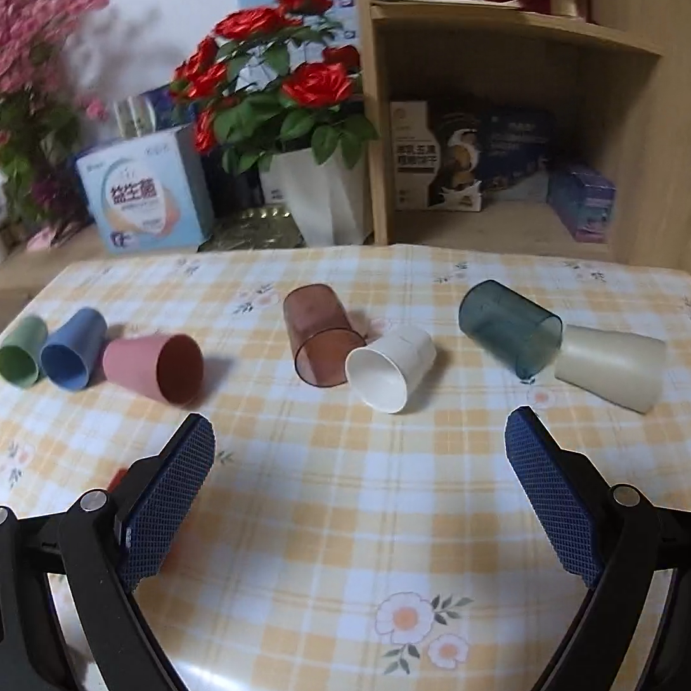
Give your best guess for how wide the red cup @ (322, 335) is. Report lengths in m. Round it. ~0.06 meters
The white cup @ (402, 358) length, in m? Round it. ~0.08 meters
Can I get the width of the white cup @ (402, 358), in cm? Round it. ~6 centimeters
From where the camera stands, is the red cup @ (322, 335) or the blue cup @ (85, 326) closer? the red cup
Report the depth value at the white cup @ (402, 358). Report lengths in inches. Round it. ~13 inches
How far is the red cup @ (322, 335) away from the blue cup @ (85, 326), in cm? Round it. ~31 centimeters
